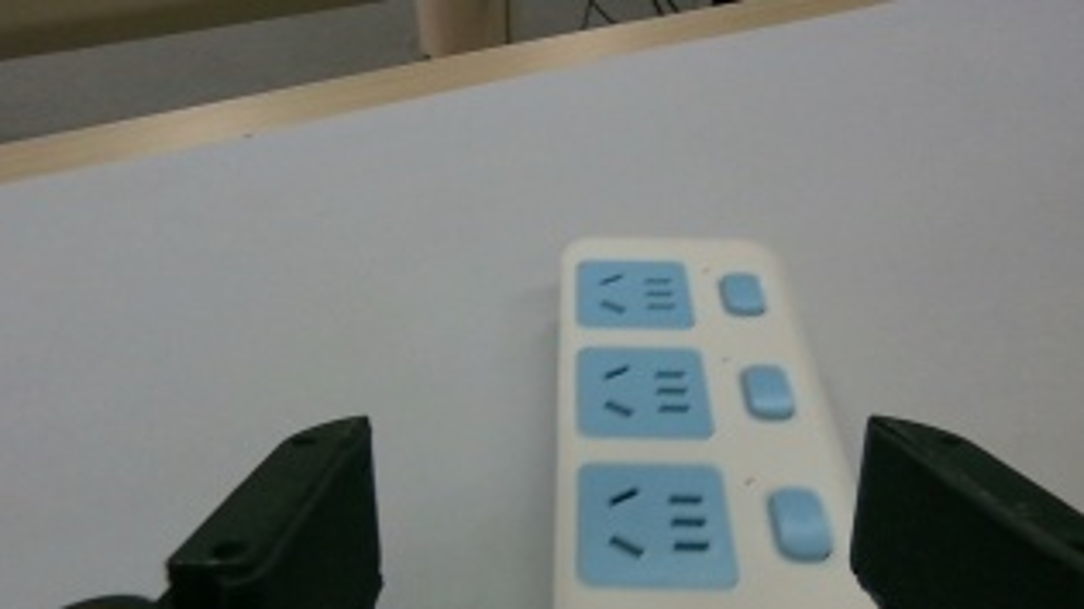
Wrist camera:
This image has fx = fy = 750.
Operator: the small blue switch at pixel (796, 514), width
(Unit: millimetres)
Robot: Maybe 13 mm.
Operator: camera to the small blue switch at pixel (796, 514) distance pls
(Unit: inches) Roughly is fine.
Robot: Close to 7 in.
